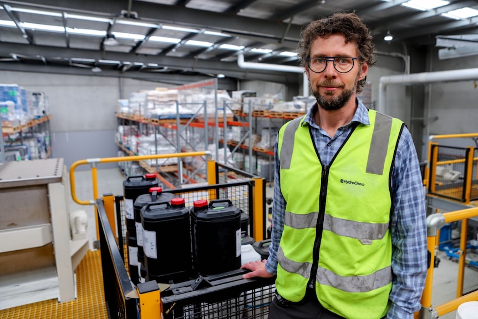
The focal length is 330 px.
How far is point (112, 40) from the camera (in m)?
7.461
